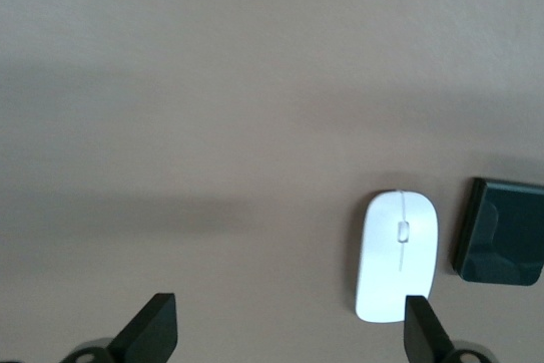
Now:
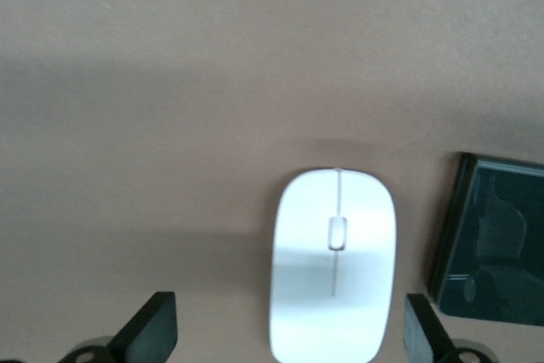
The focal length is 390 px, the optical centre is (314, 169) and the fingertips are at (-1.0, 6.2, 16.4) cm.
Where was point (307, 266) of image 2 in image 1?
[384, 253]
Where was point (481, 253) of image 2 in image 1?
[487, 241]
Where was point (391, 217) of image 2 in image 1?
[434, 221]
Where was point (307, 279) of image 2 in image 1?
[384, 261]
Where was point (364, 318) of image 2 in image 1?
[418, 284]
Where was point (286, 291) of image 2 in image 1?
[370, 269]
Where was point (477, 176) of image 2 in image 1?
[486, 194]
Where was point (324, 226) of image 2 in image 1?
[394, 227]
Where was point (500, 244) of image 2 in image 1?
[498, 236]
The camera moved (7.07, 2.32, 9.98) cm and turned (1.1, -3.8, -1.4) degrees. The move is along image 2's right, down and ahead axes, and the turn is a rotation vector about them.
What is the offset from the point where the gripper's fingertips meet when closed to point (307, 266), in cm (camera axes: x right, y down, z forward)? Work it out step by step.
In image 1: (384, 253)
Lens distortion: small
Without the rotation = (384, 253) rotated by (-1.1, 3.8, 1.4) degrees = (409, 264)
Shift in x = 409 - 307 = 102 px
Pixels from centre = 409 - 314 = 95 px
Depth = (focal length * move right - pixels from centre * move ahead) / shift = (390 * 7.07 - 95 * 9.98) / 102 = (2757.3 - 948.1) / 102 = 1809.2 / 102 = 17.7 cm
Right of the camera = (x - centre x) * depth / focal length = (307 - 314) * 17.7 / 390 = -0.3 cm
Down from the camera = (y - centre y) * depth / focal length = (266 - 169) * 17.7 / 390 = 4.4 cm
From the fingertips = (right, down, depth) - fingertips = (-0.3, 4.4, 17.7) - (-1.0, 6.2, 16.4) = (0.7, -1.8, 1.3) cm
If I closed now, would that point be between the fingertips? maybe
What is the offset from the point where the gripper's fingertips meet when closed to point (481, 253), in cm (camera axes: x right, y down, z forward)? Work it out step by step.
In image 1: (487, 241)
Lens distortion: small
Without the rotation = (487, 241) rotated by (-1.1, 3.8, 1.4) degrees = (518, 256)
Shift in x = 518 - 481 = 37 px
Pixels from centre = 518 - 314 = 204 px
Depth = (focal length * move right - pixels from centre * move ahead) / shift = (390 * 7.07 - 204 * 9.98) / 37 = (2757.3 - 2035.92) / 37 = 721.38 / 37 = 19.5 cm
Right of the camera = (x - centre x) * depth / focal length = (481 - 314) * 19.5 / 390 = 8.3 cm
Down from the camera = (y - centre y) * depth / focal length = (253 - 169) * 19.5 / 390 = 4.2 cm
From the fingertips = (right, down, depth) - fingertips = (8.3, 4.2, 19.5) - (-1.0, 6.2, 16.4) = (9.3, -2.0, 3.1) cm
If I closed now, would that point be between the fingertips? no
